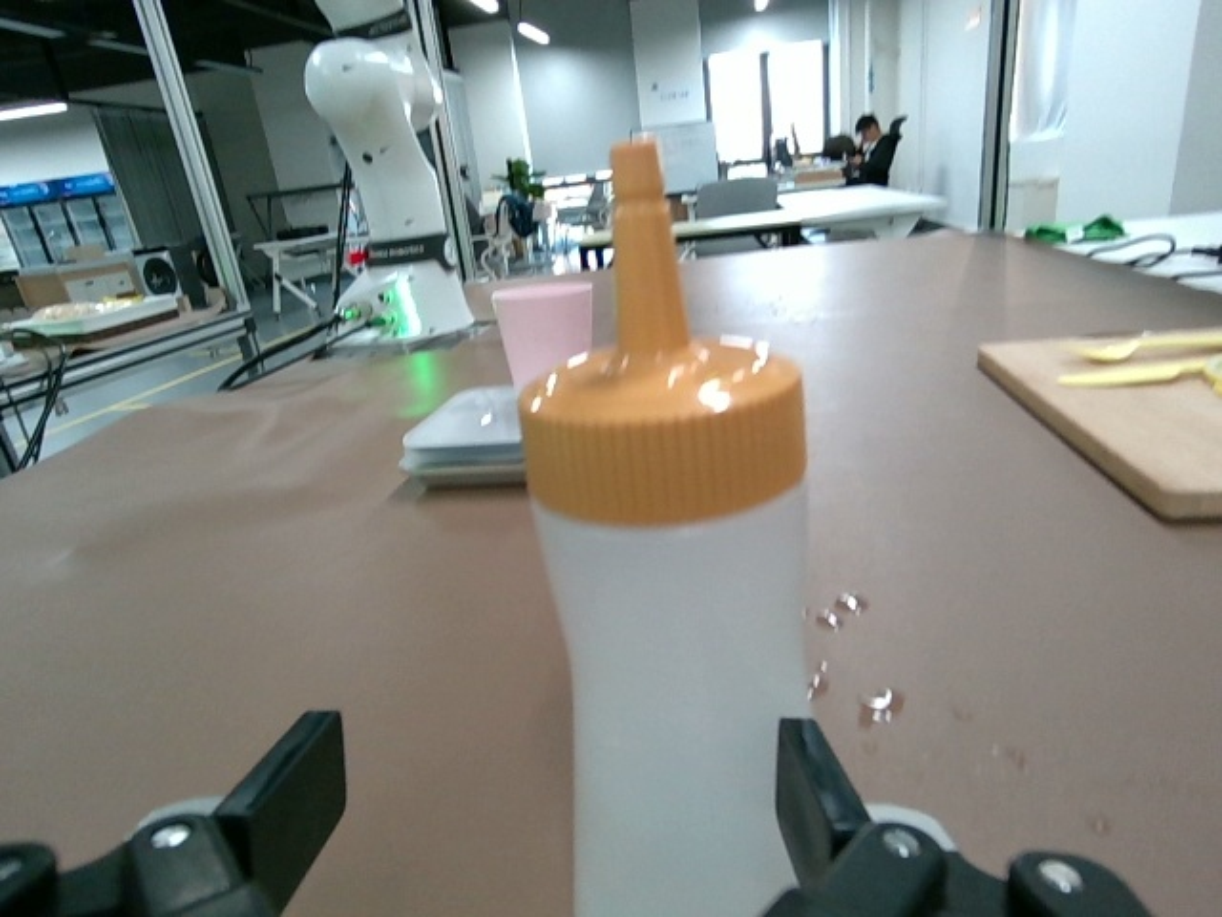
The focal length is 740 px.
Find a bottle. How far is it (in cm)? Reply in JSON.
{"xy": [663, 440], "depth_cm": 9.7}
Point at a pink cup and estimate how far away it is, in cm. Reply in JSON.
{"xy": [545, 319], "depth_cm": 53.3}
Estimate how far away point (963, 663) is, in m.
0.292
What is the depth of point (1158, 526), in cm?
37.3
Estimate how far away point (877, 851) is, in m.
0.102
